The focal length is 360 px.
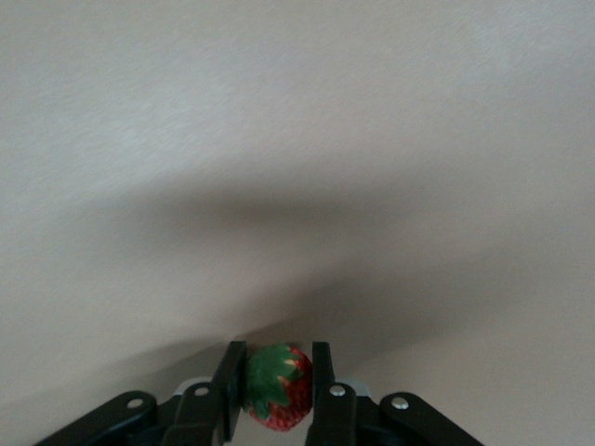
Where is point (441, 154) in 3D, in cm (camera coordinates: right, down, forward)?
(6.4, -3.3, 16.5)

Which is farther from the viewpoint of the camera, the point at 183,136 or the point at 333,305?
the point at 333,305

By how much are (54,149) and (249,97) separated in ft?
0.253

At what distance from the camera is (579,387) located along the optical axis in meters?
0.201

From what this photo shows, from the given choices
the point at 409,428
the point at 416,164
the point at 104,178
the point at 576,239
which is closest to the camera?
the point at 409,428

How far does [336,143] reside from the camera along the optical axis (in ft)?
0.509

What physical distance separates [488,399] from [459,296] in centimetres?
6.2

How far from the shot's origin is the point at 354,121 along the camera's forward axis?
0.509ft

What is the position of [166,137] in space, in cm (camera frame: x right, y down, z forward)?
(-5.3, -3.5, 14.3)

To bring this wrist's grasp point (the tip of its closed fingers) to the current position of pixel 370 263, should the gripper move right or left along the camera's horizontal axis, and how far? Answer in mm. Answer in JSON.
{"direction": "right", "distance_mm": 43}

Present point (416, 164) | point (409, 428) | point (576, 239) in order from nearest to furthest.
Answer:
point (409, 428), point (416, 164), point (576, 239)

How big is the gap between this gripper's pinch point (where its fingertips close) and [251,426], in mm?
34

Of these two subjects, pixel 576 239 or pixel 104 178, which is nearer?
pixel 104 178

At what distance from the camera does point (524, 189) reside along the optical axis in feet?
0.576

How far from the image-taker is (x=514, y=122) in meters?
0.169

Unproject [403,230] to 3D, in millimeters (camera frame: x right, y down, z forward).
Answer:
(48, 2, 167)

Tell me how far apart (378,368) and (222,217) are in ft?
0.343

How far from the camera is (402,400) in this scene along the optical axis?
10.9 centimetres

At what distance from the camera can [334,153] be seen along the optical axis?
0.511 ft

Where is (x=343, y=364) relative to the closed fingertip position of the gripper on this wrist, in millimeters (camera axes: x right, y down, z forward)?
(31, 3, 7)

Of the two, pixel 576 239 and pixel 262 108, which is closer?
pixel 262 108

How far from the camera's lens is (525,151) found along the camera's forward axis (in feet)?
0.566

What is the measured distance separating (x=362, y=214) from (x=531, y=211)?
0.291 ft

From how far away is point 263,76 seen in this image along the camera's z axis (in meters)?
0.146

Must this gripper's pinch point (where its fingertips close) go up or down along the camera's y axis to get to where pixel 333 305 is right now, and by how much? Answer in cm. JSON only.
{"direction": "up", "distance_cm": 2.6}

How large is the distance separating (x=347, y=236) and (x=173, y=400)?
0.094m
